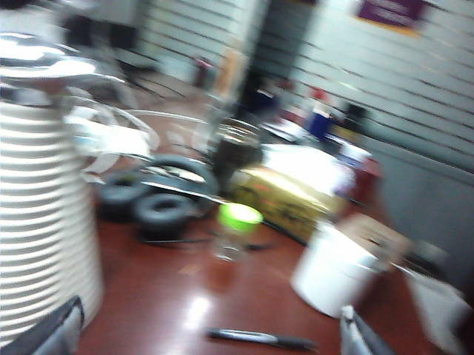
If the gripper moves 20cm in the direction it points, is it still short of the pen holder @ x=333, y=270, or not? yes
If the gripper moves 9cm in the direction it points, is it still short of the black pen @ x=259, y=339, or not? yes
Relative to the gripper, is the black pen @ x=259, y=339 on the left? no
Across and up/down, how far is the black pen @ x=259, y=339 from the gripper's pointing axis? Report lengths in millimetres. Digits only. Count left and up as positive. (-27, -285)
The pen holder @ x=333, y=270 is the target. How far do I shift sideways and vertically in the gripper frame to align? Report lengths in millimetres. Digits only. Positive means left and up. (-130, -253)
